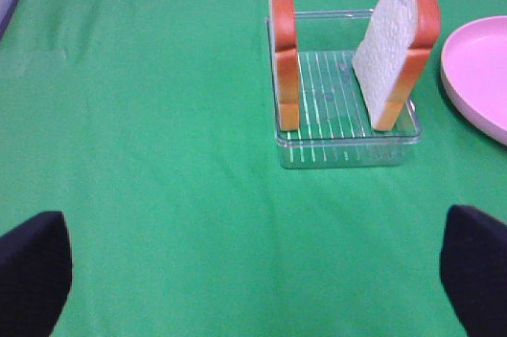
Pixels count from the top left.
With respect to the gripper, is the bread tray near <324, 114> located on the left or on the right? Pretty sure it's right.
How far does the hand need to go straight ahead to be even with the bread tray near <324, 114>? Estimated 37.6 cm.
